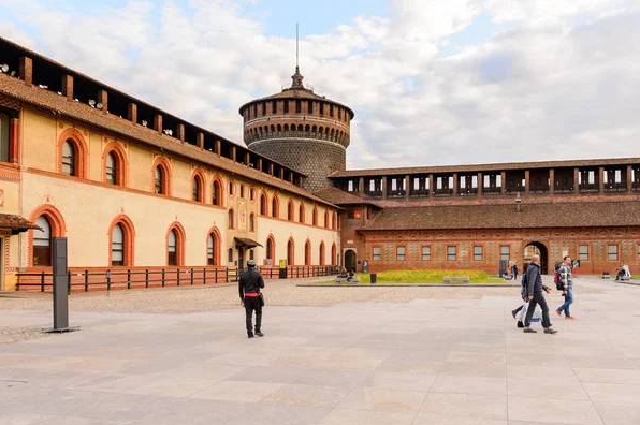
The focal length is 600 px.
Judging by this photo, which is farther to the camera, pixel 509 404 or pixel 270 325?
pixel 270 325

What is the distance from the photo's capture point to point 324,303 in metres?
19.9

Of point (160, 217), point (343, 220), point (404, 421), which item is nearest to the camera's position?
point (404, 421)

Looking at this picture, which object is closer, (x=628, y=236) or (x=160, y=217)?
(x=160, y=217)

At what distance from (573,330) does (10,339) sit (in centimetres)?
1086

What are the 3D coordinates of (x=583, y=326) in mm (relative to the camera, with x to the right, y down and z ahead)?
(5638, 2446, 12922)

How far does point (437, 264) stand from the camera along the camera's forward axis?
5877cm

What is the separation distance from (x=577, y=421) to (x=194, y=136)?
4150cm

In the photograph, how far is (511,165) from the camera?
60663 mm

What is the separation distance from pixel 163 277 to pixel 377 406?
26053 mm

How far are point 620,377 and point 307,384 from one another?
153 inches

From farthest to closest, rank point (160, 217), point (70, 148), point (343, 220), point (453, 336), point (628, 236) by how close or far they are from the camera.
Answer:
point (343, 220)
point (628, 236)
point (160, 217)
point (70, 148)
point (453, 336)

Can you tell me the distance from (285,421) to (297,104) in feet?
194

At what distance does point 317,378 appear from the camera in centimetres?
747

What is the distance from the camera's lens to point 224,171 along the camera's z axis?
3990 cm

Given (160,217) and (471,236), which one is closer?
(160,217)

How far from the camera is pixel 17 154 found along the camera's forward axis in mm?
23965

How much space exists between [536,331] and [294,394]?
7088 millimetres

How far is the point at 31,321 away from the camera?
13.8m

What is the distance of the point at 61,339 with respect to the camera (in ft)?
35.7

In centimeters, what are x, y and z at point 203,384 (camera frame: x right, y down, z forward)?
(-137, 203, 710)

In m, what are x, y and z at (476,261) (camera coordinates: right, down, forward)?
(15.01, 4.69, 58.02)

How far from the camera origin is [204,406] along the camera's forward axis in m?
6.12
